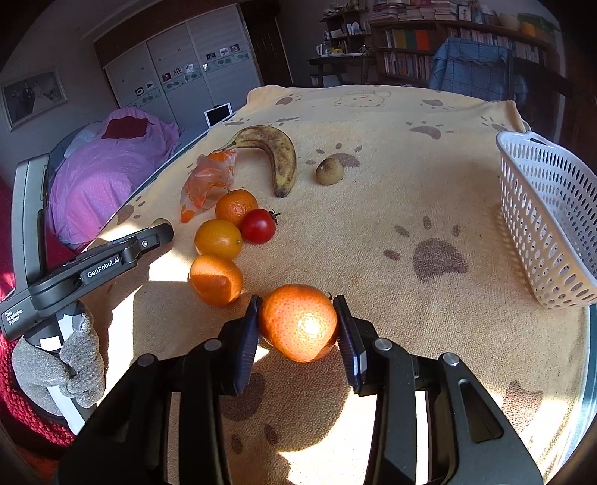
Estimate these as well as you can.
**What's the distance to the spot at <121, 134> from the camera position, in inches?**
Relative to the camera, the spot at <121, 134> sits at a depth of 53.5 inches.

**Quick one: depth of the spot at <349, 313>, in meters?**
The spot at <349, 313> lies at roughly 0.098 meters from the camera.

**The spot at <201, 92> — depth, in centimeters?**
Seen from the camera, the spot at <201, 92> lies at a depth of 285.1 centimeters.

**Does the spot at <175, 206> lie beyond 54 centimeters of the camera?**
No

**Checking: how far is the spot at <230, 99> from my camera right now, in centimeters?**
The estimated depth of the spot at <230, 99> from the camera is 308.3 centimeters.

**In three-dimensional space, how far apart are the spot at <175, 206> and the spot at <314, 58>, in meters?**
The distance separating the spot at <175, 206> and the spot at <314, 58> is roughly 2.876 meters.

